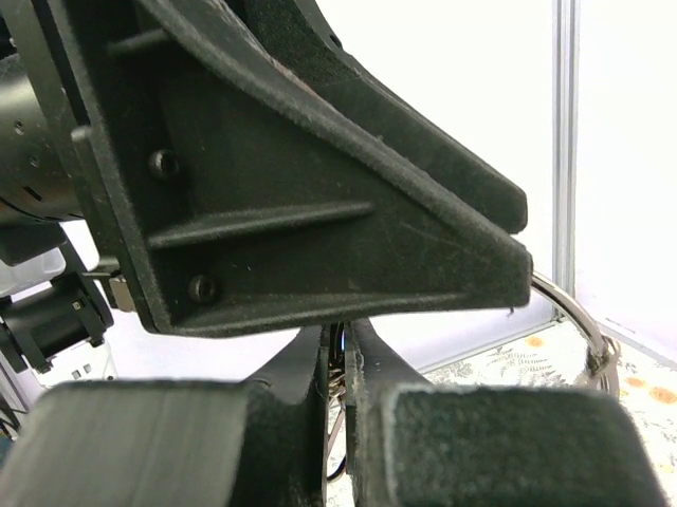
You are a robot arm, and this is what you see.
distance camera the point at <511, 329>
88.4 centimeters.
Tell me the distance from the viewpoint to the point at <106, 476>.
The depth is 3.0 centimeters.
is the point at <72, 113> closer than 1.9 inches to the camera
No
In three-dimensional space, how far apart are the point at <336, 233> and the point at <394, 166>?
Roughly 1.9 centimeters.
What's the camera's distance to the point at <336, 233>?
Close to 9.0 centimeters.
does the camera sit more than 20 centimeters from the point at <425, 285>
No
